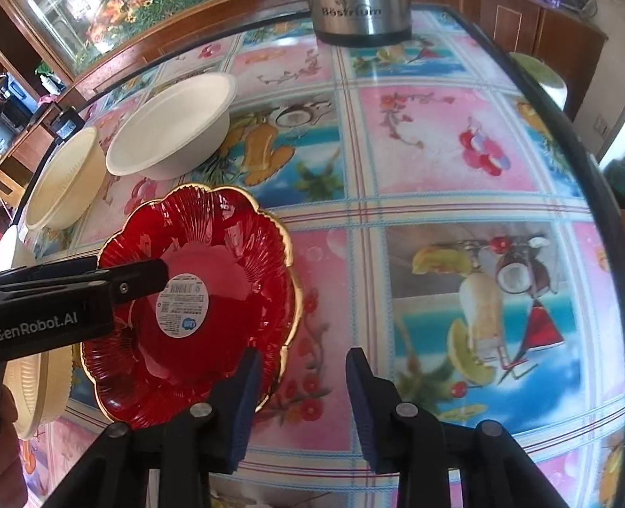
**Question:** Give me the range from the camera to point (375, 419). Report lengths in centimeters. Just the number.
**Answer:** 7.0

**Question:** What's the z-distance of point (266, 141) from the camera (centimeters)? Just the number.
**Answer:** 22.2

**Question:** What depth does the camera see point (533, 407) at (centimeters)? Just the number.
**Answer:** 10.6

**Question:** Depth order question: does point (520, 337) come after point (272, 110) going away from the camera?
**Answer:** no

